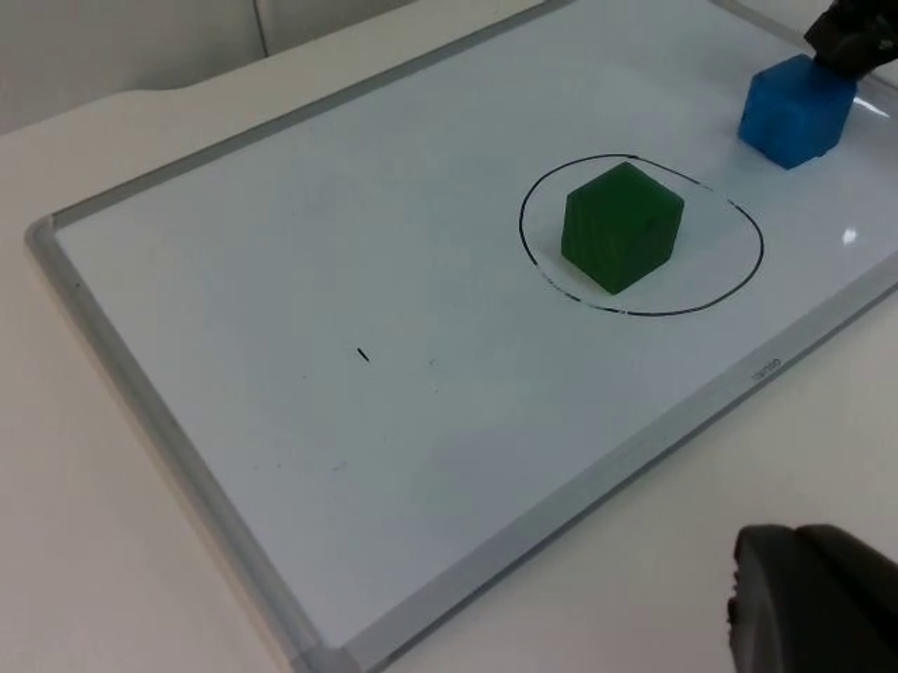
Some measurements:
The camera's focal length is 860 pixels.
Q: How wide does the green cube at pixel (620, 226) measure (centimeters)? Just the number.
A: 7.4
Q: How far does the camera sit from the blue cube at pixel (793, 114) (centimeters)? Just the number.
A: 57.5
